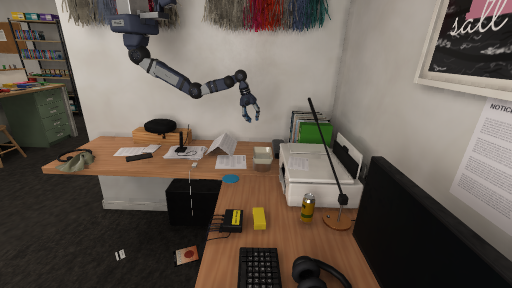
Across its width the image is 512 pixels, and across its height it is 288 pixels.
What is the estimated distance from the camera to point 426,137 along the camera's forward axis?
82.2 cm

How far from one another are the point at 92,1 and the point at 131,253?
1.77m

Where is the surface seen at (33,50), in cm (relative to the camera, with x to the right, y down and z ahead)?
(-432.6, -181.8, 443.7)

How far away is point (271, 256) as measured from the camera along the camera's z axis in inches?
31.66

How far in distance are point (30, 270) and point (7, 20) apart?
5.71m

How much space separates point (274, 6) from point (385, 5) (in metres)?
0.67

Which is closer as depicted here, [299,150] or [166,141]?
[299,150]

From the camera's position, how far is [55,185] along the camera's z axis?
247.2cm

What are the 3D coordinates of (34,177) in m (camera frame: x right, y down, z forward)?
(-2.527, 0.382, 2.603)

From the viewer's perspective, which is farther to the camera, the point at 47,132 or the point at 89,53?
the point at 47,132

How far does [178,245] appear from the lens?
5.845ft

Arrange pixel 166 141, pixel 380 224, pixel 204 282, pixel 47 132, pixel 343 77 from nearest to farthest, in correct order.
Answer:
pixel 380 224, pixel 204 282, pixel 343 77, pixel 166 141, pixel 47 132

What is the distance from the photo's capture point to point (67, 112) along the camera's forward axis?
3.66 m

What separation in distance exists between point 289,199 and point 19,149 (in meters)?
3.78

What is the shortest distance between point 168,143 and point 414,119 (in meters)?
1.57

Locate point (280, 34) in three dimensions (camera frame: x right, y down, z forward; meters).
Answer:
(0.173, -0.773, 1.611)

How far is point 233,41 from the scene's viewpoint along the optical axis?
5.341 ft

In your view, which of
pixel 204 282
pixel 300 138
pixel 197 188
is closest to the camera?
pixel 204 282

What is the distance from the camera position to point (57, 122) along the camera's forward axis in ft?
11.39

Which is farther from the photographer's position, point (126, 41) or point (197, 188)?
point (197, 188)

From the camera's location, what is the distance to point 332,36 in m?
1.62

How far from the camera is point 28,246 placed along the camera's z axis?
1.72 metres

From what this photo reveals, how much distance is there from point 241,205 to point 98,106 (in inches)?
58.54
